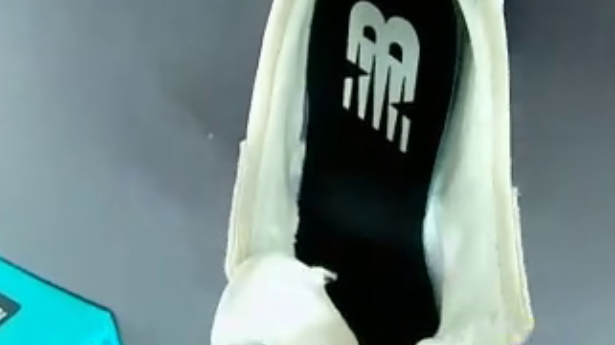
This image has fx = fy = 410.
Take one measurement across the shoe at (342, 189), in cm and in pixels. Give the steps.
Physical size ≈ 8.3 cm
Endpoints: (238, 173), (519, 216)
Size in pixels = √((519 − 238)² + (216 − 173)²) = 284 px
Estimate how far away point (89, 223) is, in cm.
26.7
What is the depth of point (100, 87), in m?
0.223
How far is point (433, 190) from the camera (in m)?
0.166
